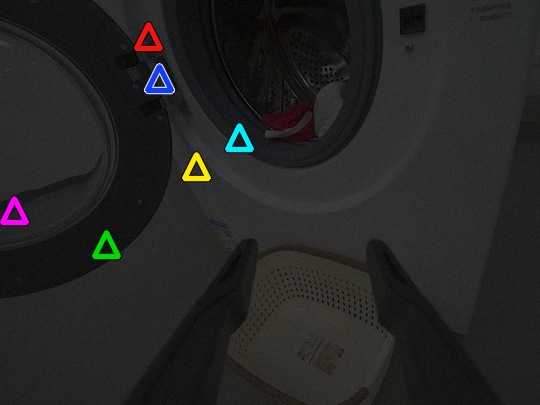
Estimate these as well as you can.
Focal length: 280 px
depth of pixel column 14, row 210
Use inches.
17.0
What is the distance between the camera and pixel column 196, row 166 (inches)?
23.6
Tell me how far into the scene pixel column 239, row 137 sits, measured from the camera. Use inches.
19.4
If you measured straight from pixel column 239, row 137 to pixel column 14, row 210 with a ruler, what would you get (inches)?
13.6
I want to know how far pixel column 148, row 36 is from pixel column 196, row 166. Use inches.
9.5
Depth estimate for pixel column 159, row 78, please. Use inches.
19.2
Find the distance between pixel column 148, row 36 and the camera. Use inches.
18.4
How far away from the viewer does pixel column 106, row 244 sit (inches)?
20.4
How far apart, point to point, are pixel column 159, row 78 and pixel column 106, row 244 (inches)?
12.0
